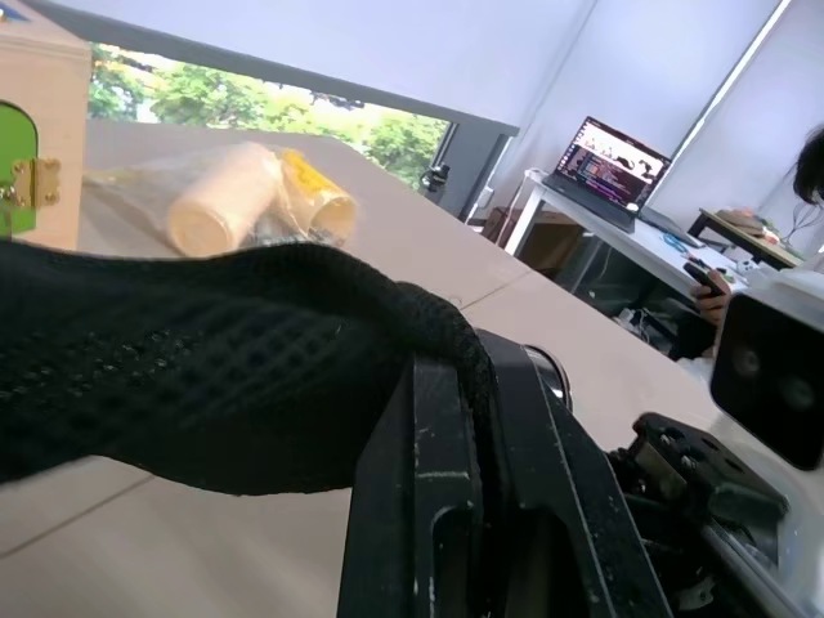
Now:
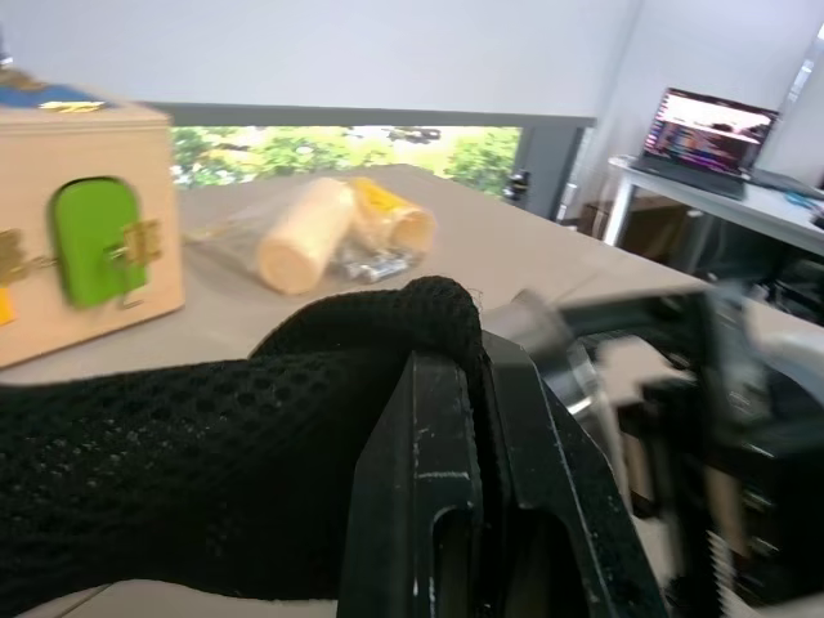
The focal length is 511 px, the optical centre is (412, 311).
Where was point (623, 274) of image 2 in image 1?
[525, 290]
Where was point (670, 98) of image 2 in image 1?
[587, 126]
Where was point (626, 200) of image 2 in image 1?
[533, 212]
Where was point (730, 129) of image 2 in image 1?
[631, 166]
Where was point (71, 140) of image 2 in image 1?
out of view
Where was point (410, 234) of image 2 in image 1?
[332, 218]
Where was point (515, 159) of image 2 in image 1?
[437, 149]
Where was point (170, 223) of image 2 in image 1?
[73, 166]
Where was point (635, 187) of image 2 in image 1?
[543, 201]
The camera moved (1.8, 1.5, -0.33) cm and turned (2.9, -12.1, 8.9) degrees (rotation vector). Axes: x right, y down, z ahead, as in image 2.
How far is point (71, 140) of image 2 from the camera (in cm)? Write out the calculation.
In image 1: out of view, so can't triangulate
Estimated depth ≈ 24.5 cm
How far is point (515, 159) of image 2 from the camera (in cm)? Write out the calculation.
In image 1: (437, 149)
Lens distortion: small
Without the rotation = (437, 149) rotated by (-2.9, 12.1, -8.9) degrees = (522, 163)
Shift in x = 522 − 515 = 7 px, too small to triangulate
Estimated depth ≈ 135.2 cm
